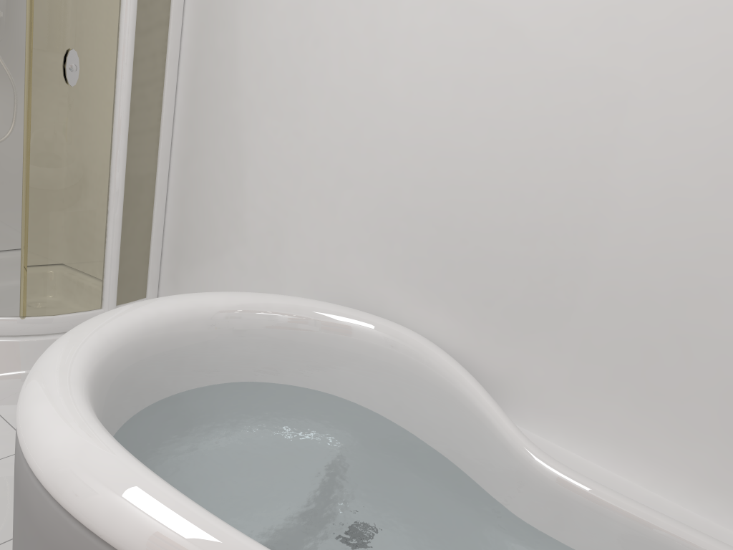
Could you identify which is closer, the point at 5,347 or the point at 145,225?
the point at 5,347

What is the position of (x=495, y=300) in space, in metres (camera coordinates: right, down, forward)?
(0.33, 0.06, 1.61)

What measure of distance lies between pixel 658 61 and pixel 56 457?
1342 mm

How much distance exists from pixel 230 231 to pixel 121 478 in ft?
4.39

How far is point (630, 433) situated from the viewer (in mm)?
1453

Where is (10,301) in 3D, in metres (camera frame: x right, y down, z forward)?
(-1.48, 0.11, 2.64)

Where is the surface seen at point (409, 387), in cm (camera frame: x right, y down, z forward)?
(11, 29, 162)

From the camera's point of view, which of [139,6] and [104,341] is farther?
[139,6]

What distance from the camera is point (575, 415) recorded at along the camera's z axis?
1527 mm

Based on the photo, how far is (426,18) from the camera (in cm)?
163

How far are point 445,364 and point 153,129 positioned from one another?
1.36m

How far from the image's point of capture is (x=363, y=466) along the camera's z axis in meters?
1.42

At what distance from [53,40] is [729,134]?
180 centimetres

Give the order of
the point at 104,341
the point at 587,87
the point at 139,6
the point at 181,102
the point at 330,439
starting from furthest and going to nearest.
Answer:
the point at 181,102
the point at 139,6
the point at 330,439
the point at 587,87
the point at 104,341

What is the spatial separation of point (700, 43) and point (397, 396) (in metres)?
1.04

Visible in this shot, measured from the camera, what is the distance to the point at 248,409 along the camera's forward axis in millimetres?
1559

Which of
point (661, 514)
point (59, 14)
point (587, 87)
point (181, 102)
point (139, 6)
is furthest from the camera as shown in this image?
point (181, 102)

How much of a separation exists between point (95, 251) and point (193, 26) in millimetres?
835

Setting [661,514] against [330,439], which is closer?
[661,514]

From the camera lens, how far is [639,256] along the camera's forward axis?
139 centimetres

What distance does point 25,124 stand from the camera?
1.90 m

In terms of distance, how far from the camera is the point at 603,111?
1396 millimetres

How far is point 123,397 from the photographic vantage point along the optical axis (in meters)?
1.39
